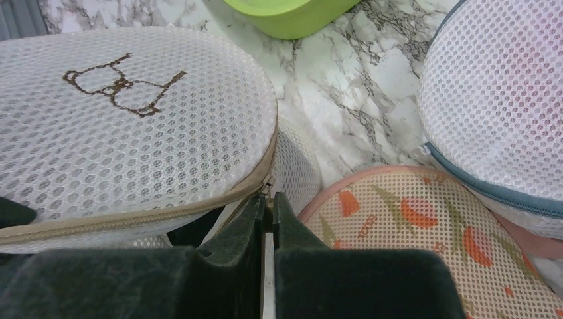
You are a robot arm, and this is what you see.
Point (x=482, y=52) closer than 90 millimetres to the lens? (yes/no)
No
distance from camera to point (x=431, y=115)? (in millimetres)
187 millimetres
quick q: point (x=478, y=245) farther from cam than point (x=240, y=305)? (yes/no)
Yes
How much further from the lens than point (x=166, y=210) is point (x=230, y=137)? (in millimetres)
24 millimetres
I'm checking: point (x=259, y=74) further than 300 millimetres from the camera? (yes/no)
No
